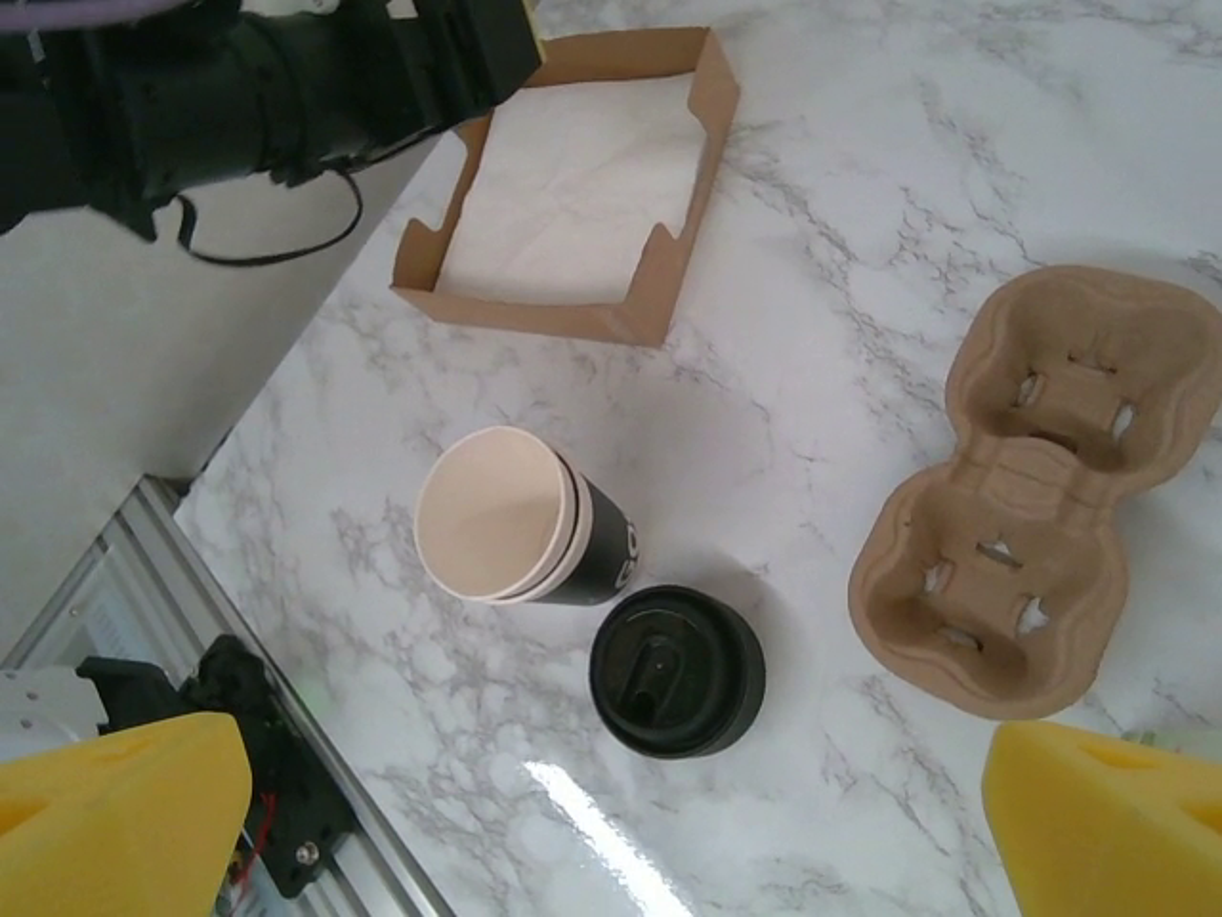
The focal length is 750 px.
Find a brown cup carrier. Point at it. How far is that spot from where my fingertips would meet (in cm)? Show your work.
Where the fingertips would meet: pixel (615, 754), depth ≈ 9.3 cm
Brown cup carrier: pixel (1083, 386), depth ≈ 37.7 cm
Forward = object depth − fingertip depth = 37.7 − 9.3 = 28.4 cm
Right of the fingertips ≈ 23.9 cm
Down from the fingertips ≈ -7.5 cm
Total distance = √(forward² + right² + down²) = √(28.4² + 23.9² + (-7.5)²) = 37.9 cm
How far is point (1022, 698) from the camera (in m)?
0.318
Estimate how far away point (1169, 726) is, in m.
0.330
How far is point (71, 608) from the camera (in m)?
0.690
